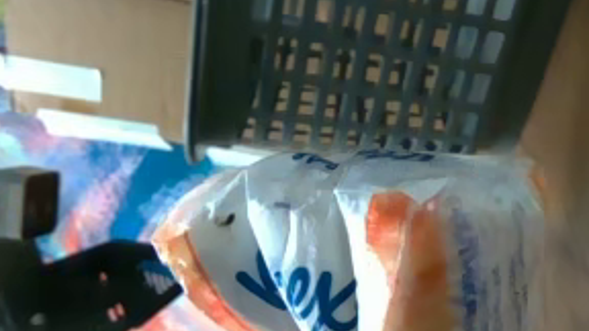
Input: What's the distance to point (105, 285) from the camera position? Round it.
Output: 0.43 m
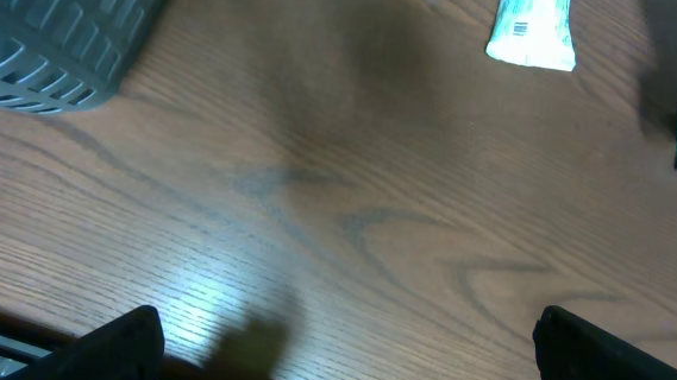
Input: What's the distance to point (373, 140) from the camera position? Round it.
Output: 0.35 m
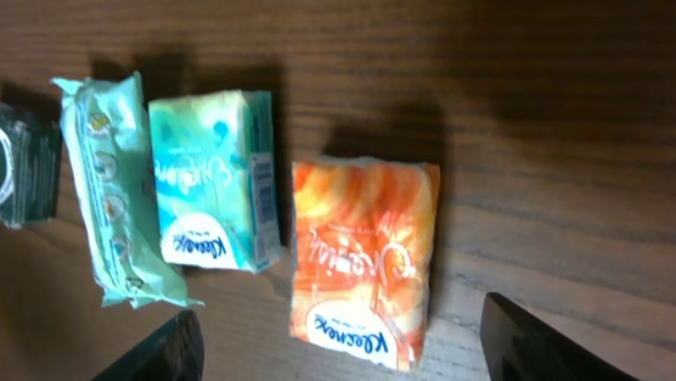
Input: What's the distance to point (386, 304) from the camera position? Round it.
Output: 0.13 m
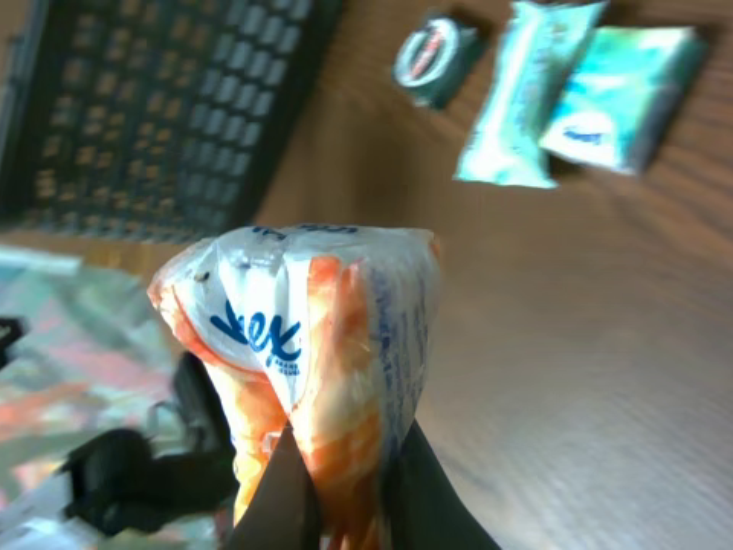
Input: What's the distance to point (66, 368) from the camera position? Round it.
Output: 0.95 m
